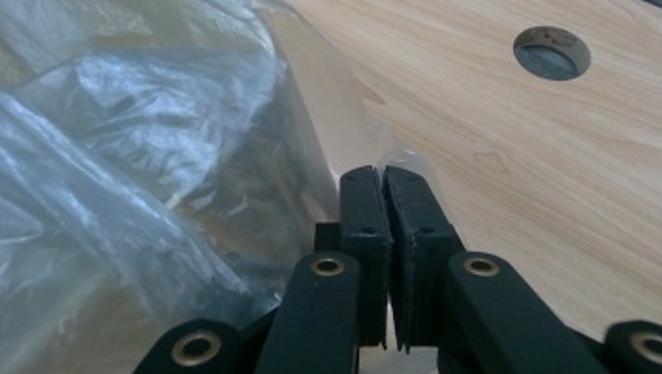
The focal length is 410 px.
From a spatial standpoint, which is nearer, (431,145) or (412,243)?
(412,243)

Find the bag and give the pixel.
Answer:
(134, 138)

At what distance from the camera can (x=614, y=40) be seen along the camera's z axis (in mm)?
265

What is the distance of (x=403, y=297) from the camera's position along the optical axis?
0.262 ft

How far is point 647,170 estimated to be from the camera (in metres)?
0.22

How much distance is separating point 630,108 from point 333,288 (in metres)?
0.26

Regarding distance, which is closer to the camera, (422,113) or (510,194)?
(510,194)

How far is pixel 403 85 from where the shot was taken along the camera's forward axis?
259 mm

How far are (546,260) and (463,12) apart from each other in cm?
18.2

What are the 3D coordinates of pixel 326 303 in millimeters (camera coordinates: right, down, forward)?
(-1, 18, 62)

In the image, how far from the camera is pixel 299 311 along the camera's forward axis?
6.1 centimetres

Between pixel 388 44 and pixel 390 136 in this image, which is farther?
pixel 388 44

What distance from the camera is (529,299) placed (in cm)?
6.1

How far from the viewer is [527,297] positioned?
61mm

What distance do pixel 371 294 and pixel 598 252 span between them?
17.7 cm

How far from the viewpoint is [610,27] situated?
270mm

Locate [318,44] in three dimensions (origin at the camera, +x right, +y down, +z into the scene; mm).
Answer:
(-8, -99, 279)

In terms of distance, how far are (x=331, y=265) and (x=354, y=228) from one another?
1.2 cm
